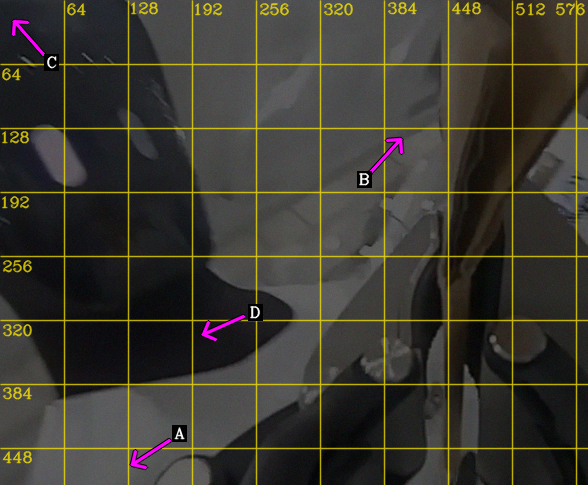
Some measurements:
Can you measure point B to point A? 6458 millimeters
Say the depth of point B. 6484 millimeters
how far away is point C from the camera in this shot 356 millimeters
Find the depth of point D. 377 millimeters
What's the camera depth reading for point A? 319 millimeters
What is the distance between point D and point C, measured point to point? 218 millimeters
